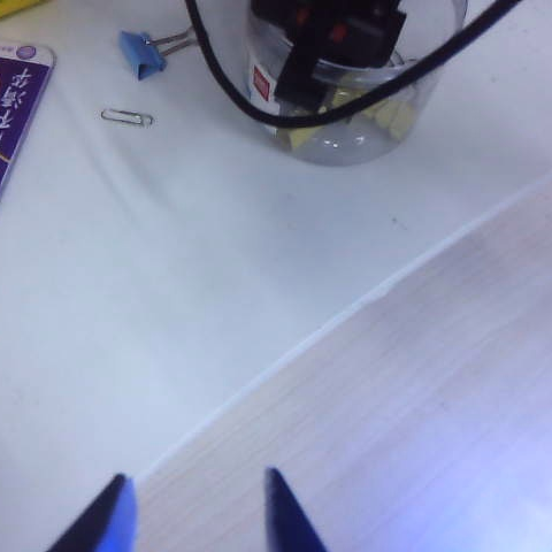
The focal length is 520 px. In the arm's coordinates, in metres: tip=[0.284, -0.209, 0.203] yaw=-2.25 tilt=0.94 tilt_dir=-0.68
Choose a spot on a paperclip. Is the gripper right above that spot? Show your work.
Paperclip: at (117, 115)
Spot straight below the gripper: (227, 509)
Gap right in the image ≈ -0.066 m
Gap up in the image ≈ 0.191 m
Image right, in the arm's axes = (cos(yaw), sin(yaw)) = (cos(-2.25), sin(-2.25)) = (-0.628, -0.778)
Image up, in the arm's axes = (-sin(yaw), cos(yaw)) = (0.778, -0.628)
Move = gap right × image right + gap up × image up = -0.066 × (-0.628, -0.778) + 0.191 × (0.778, -0.628) = (0.190, -0.069) m
Target = tip + move = (0.284, -0.209) + (0.190, -0.069) = (0.474, -0.278) m
Distance to move = √(0.190² + (-0.069)²) = 0.202 m
Lined up (within 0.02 m)? 0.202 ≥ 0.02, so no
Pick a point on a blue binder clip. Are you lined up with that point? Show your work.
Blue binder clip: at (143, 54)
Spot straight below the gripper: (227, 509)
Gap right in the image ≈ -0.054 m
Gap up in the image ≈ 0.226 m
Image right, in the arm's axes = (cos(yaw), sin(yaw)) = (cos(-2.25), sin(-2.25)) = (-0.628, -0.778)
Image up, in the arm's axes = (-sin(yaw), cos(yaw)) = (0.778, -0.628)
Move = gap right × image right + gap up × image up = -0.054 × (-0.628, -0.778) + 0.226 × (0.778, -0.628) = (0.210, -0.100) m
Target = tip + move = (0.284, -0.209) + (0.210, -0.100) = (0.494, -0.309) m
Distance to move = √(0.210² + (-0.100)²) = 0.233 m
Lined up (within 0.02 m)? 0.233 ≥ 0.02, so no
